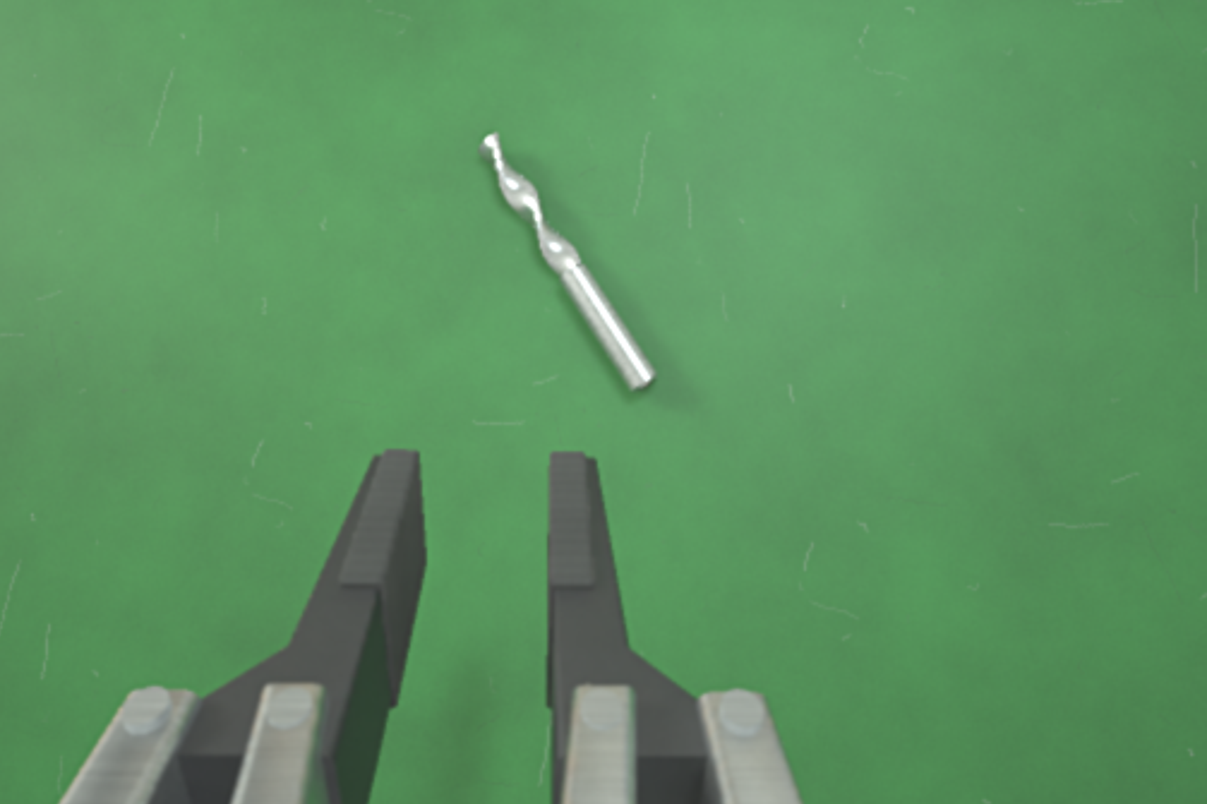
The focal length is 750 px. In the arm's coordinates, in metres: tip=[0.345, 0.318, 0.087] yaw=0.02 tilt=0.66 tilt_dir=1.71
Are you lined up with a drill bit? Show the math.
Drill bit: at (574, 274)
Going straight down, the gripper lands at: (539, 498)
Gap right in the picture ≈ 0.010 m
Gap up in the picture ≈ 0.067 m
Picture right, in the arm's axes = (cos(yaw), sin(yaw)) = (cos(0.02), sin(0.02)) = (1.000, 0.020)
Picture up, in the arm's axes = (-sin(yaw), cos(yaw)) = (-0.020, 1.000)
Move = gap right × picture right + gap up × picture up = 0.010 × (1.000, 0.020) + 0.067 × (-0.020, 1.000) = (0.009, 0.067) m
Target = tip + move = (0.345, 0.318) + (0.009, 0.067) = (0.354, 0.385) m
Distance to move = √(0.009² + 0.067²) = 0.068 m
Lined up (within 0.02 m)? 0.068 ≥ 0.02, so no
